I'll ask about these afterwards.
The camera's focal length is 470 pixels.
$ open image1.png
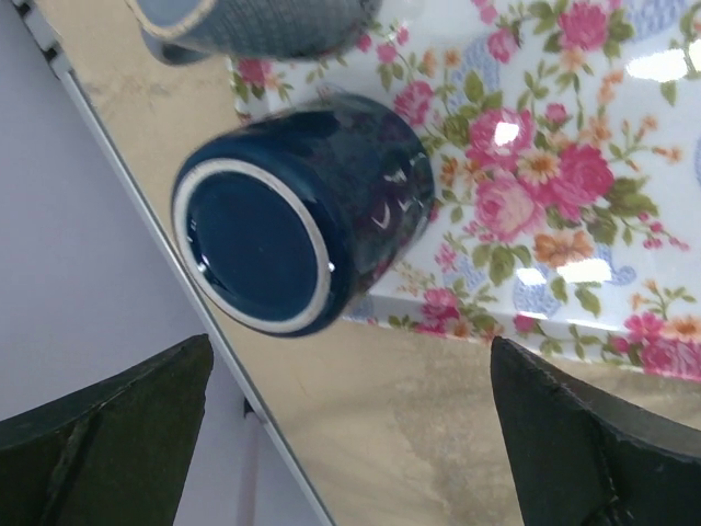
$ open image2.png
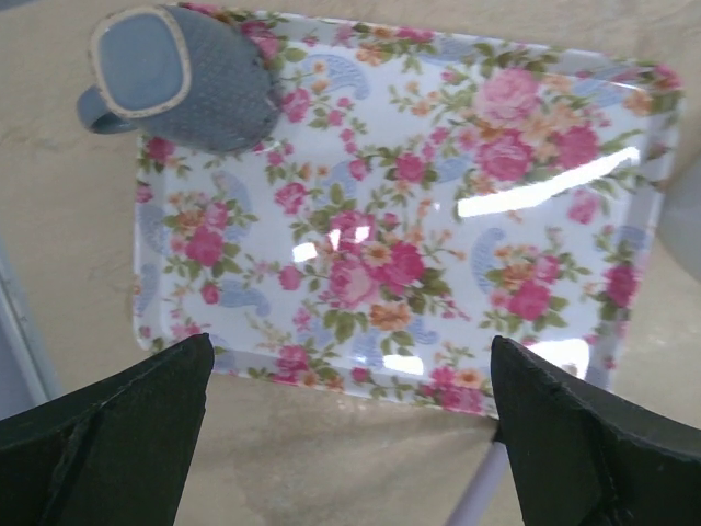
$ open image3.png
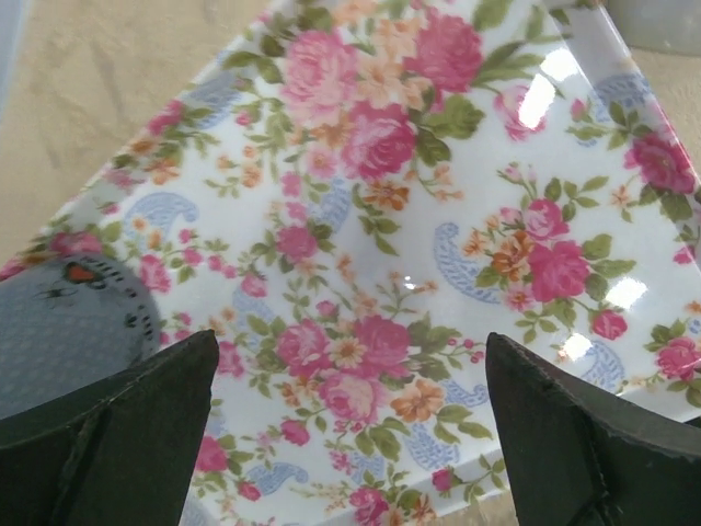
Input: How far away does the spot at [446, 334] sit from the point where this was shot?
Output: 200 mm
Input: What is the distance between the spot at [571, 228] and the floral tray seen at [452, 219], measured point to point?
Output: 45 mm
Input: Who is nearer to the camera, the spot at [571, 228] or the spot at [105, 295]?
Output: The spot at [571, 228]
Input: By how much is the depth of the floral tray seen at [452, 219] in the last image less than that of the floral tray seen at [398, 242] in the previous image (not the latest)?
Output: 98 mm
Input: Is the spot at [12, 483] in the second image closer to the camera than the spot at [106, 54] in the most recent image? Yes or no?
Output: Yes
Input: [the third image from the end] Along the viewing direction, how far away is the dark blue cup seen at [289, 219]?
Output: 161 mm
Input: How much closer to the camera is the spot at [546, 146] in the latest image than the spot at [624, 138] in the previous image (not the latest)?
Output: 87 mm
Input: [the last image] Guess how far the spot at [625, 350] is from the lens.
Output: 183 mm
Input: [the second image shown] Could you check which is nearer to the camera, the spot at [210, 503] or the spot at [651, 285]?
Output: The spot at [651, 285]
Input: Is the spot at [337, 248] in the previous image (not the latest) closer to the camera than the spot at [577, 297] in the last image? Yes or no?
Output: No
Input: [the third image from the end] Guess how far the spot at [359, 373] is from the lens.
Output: 304 mm
